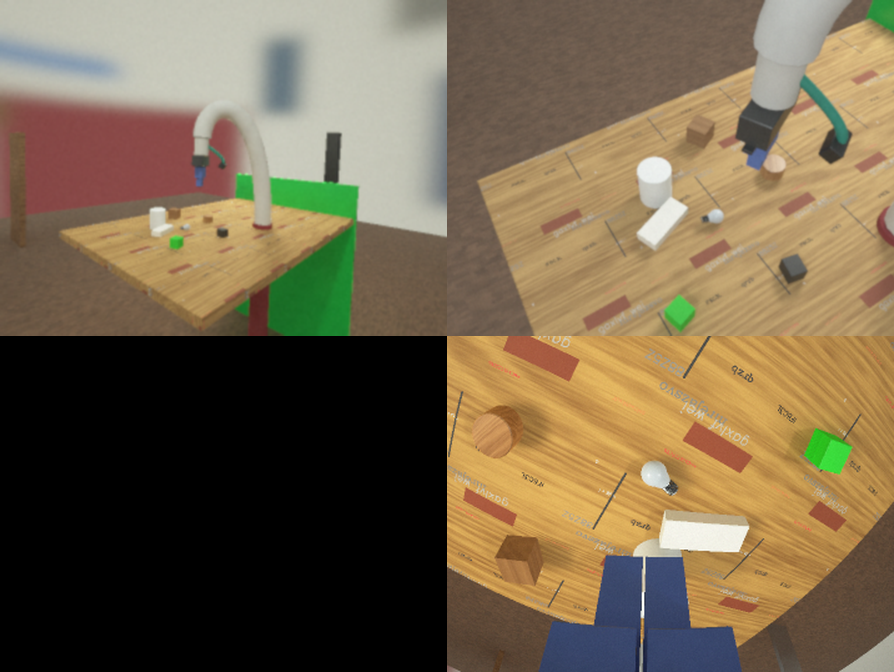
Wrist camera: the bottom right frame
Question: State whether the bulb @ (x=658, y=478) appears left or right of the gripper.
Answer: Right

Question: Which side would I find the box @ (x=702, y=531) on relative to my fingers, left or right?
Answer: Right

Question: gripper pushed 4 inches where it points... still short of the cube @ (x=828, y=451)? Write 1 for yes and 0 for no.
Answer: 1

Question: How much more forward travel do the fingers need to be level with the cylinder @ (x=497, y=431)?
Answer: 15.5 centimeters

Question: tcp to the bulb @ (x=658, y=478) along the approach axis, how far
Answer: 16.3 centimeters

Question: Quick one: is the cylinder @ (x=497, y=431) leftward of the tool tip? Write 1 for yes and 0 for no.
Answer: 1

